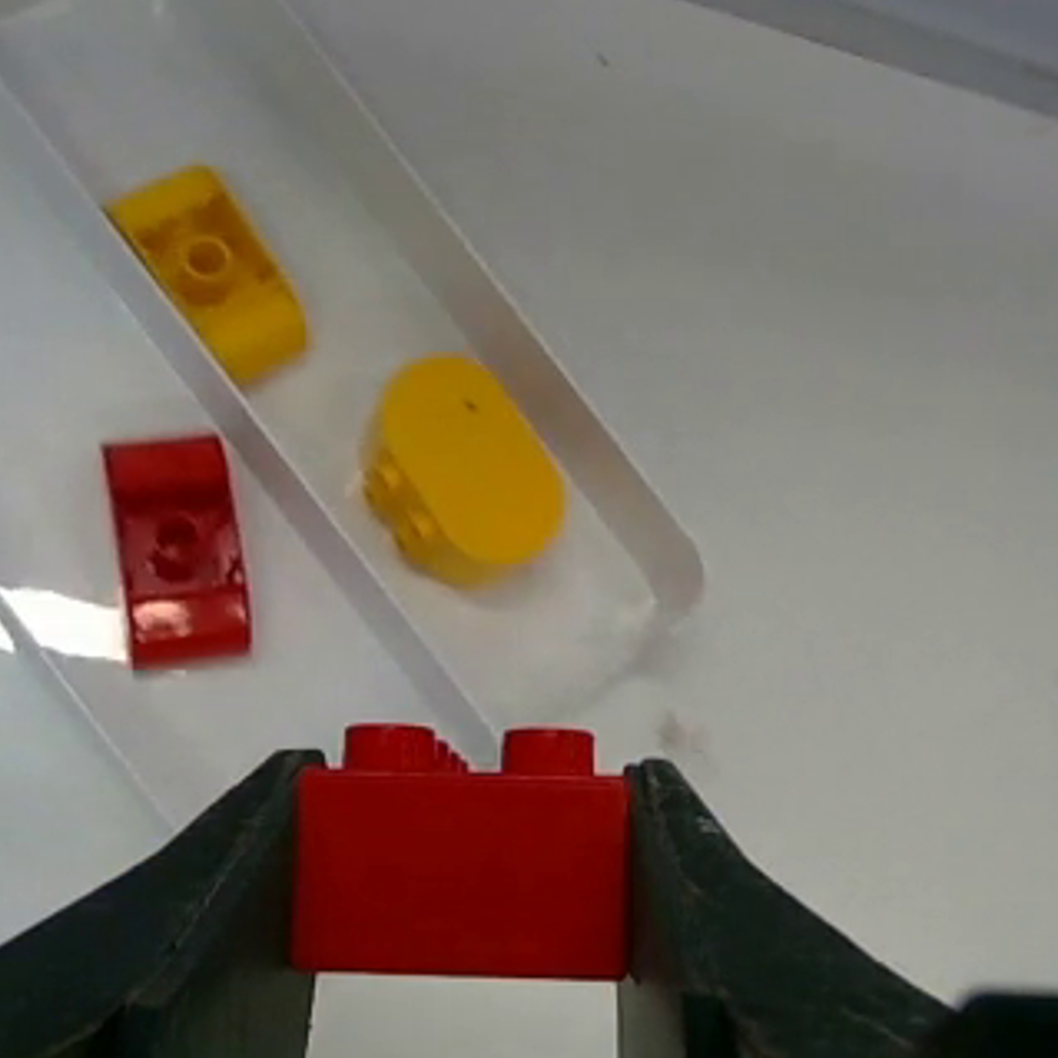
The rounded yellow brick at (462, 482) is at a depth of 35.2 cm.
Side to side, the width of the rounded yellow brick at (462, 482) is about 4.9 cm.
